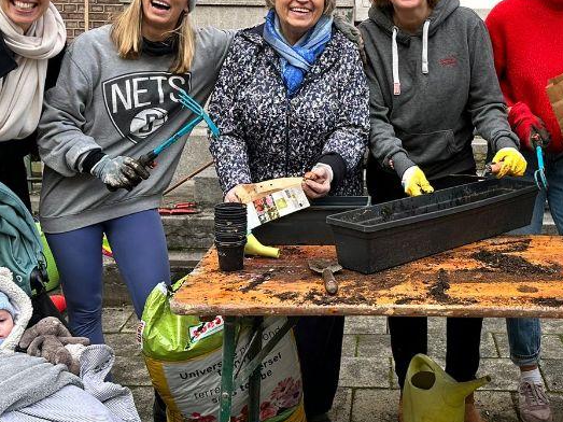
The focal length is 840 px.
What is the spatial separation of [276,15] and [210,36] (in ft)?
1.59

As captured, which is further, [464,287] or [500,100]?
[500,100]

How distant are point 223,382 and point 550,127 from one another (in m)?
1.76

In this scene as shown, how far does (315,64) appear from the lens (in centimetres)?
336

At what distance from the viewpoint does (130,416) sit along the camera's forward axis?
2.89 m

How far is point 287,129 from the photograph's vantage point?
3.38 metres

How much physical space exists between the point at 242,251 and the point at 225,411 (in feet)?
1.78

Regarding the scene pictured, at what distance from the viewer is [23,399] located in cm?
269

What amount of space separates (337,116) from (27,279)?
1367mm

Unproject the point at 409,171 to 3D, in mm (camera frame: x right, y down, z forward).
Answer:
(501, -153, 3241)

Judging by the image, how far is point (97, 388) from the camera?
291 centimetres

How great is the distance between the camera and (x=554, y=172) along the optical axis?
12.1 ft

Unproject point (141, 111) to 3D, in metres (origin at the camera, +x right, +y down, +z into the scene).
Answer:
(-0.58, -0.42, 3.63)

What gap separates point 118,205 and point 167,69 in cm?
61

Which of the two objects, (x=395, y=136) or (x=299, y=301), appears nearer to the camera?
(x=299, y=301)

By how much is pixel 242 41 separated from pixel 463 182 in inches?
41.7

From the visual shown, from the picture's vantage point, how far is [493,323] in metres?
5.34

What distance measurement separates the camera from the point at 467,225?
10.2 ft

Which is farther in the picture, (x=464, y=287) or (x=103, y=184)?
(x=103, y=184)

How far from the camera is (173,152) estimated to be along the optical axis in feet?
12.4

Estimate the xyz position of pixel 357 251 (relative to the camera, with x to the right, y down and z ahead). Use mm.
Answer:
(260, 135, 2822)
